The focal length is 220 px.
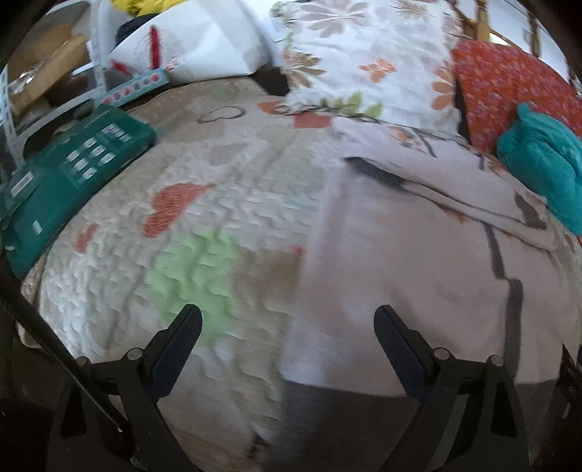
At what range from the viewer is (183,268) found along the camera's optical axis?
170 millimetres

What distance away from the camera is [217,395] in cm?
11.3

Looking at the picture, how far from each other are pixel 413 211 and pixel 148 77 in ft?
2.16

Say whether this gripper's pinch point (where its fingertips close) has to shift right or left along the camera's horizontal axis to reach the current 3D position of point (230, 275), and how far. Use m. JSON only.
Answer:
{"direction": "left", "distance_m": 0.044}

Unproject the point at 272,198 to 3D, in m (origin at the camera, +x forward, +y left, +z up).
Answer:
(0.239, 0.017, 0.049)

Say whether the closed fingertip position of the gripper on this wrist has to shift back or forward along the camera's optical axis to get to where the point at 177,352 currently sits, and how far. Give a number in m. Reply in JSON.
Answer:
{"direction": "back", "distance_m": 0.053}

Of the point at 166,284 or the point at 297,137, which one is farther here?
the point at 297,137

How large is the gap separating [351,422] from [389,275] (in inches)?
4.57

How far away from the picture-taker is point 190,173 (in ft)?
0.89

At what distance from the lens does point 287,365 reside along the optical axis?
0.410 feet

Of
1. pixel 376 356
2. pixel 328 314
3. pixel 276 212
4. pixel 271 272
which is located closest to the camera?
pixel 376 356

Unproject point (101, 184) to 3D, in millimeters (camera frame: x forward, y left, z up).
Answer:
(247, 287, 92)

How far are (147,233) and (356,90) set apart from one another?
461 millimetres

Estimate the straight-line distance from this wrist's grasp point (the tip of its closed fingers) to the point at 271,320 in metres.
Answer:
0.03

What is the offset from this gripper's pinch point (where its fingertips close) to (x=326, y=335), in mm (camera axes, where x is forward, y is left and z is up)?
(7, -26, -26)

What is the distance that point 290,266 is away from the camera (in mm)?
175

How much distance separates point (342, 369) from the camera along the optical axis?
0.12 m

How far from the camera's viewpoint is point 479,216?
19.8 centimetres

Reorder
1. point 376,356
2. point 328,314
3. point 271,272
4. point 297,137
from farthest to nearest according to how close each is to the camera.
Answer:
point 297,137 → point 271,272 → point 328,314 → point 376,356

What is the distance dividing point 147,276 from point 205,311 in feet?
0.22

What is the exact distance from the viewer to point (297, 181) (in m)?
0.26

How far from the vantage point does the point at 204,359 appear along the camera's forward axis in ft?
0.41

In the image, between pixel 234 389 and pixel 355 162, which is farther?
pixel 355 162

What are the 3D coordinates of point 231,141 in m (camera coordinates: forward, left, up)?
(0.331, 0.092, 0.166)

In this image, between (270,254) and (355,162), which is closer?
(270,254)

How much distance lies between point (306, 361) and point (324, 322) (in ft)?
0.10

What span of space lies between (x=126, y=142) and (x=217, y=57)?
1.280ft
